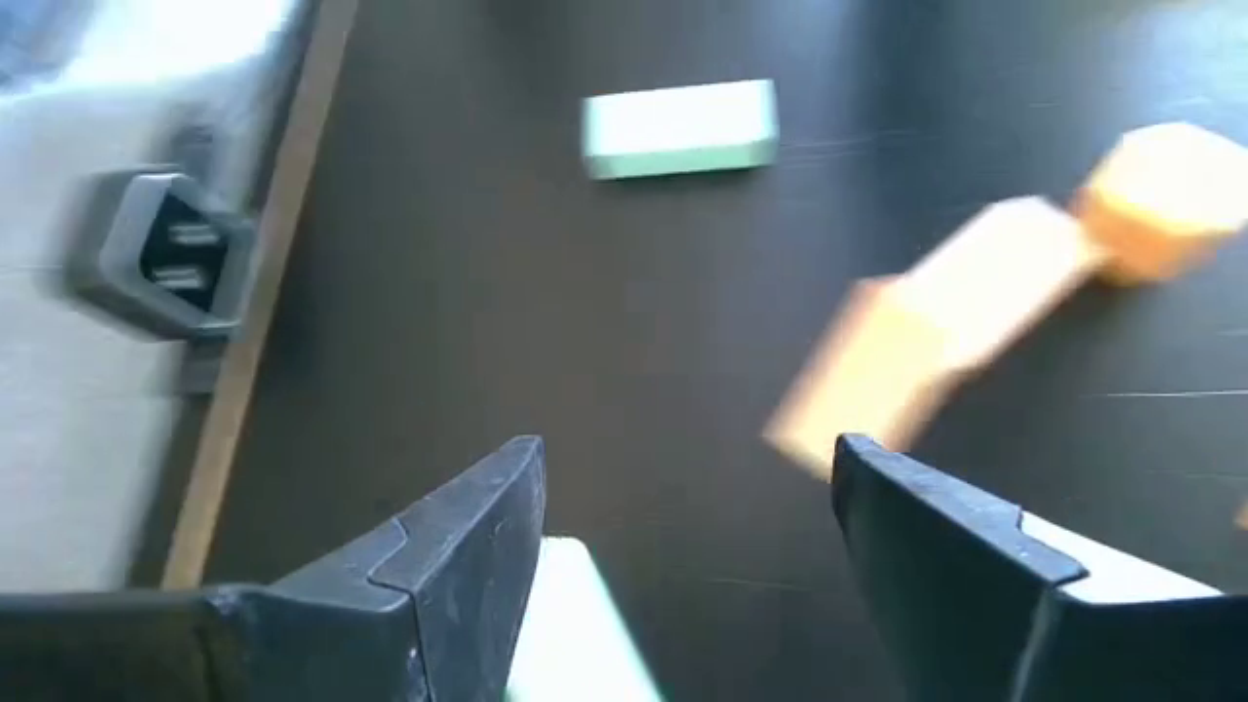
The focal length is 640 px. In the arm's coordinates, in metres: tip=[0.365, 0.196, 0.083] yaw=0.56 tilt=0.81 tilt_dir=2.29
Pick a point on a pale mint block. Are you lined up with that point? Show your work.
Pale mint block: pixel (673, 129)
Spot straight below the gripper: (721, 538)
Offset right in the image ≈ -0.009 m
Offset up in the image ≈ 0.142 m
Image right, in the arm's axes = (cos(yaw), sin(yaw)) = (cos(0.56), sin(0.56)) = (0.847, 0.531)
Image up, in the arm's axes = (-sin(yaw), cos(yaw)) = (-0.531, 0.847)
Move = offset right × image right + offset up × image up = -0.009 × (0.847, 0.531) + 0.142 × (-0.531, 0.847) = (-0.083, 0.115) m
Goal = tip + move = (0.365, 0.196) + (-0.083, 0.115) = (0.282, 0.311) m
Length of the move = √((-0.083)² + 0.115²) = 0.142 m
Lined up (within 0.02 m)? 0.142 ≥ 0.02, so no
